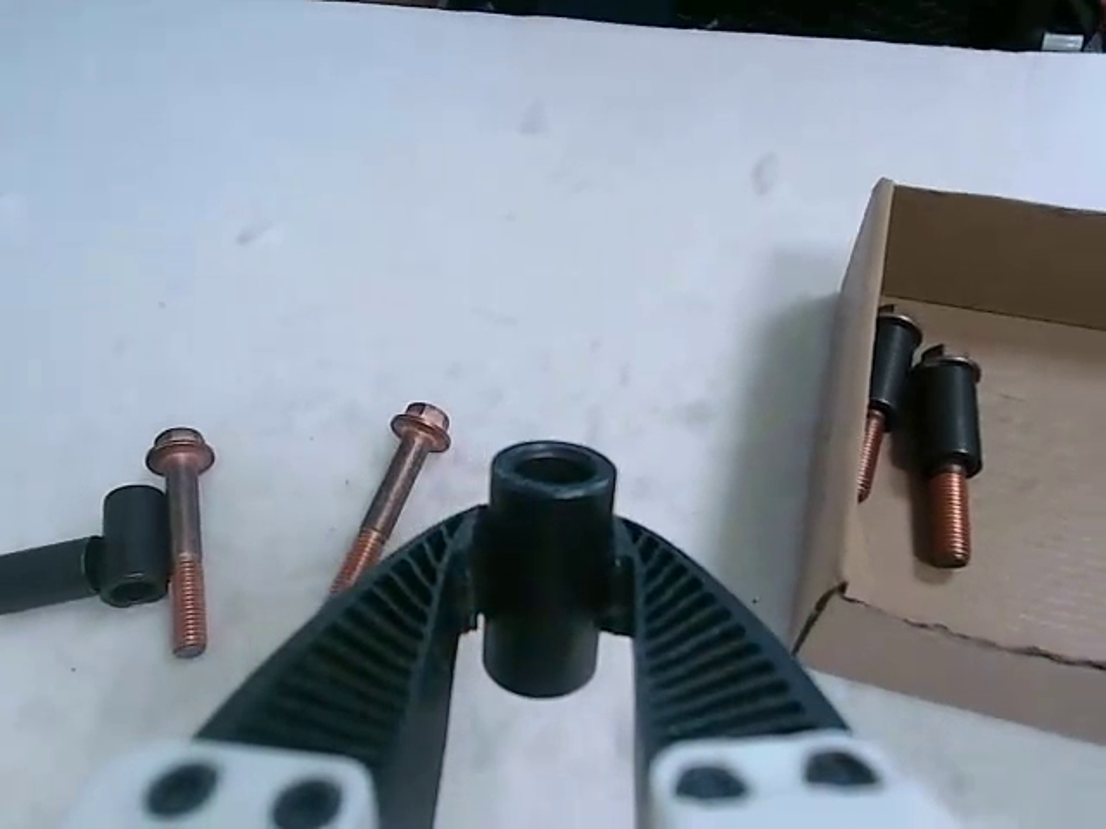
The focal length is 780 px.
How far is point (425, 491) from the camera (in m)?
0.259
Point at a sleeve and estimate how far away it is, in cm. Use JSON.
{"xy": [550, 501], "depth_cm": 11.5}
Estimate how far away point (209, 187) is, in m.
0.368
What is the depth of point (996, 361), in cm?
27.6
